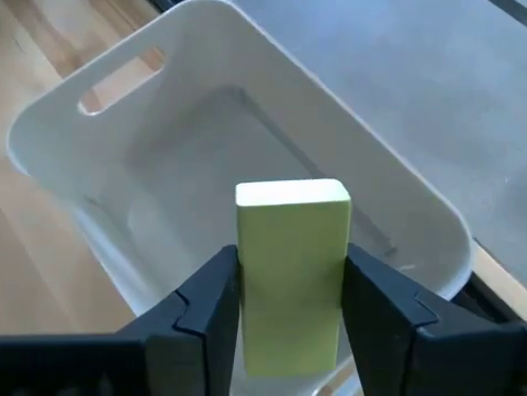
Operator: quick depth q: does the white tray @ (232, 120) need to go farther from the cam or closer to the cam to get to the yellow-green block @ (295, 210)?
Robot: closer
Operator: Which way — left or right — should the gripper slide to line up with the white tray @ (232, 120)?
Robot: left
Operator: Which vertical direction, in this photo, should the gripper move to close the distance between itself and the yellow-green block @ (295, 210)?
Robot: up
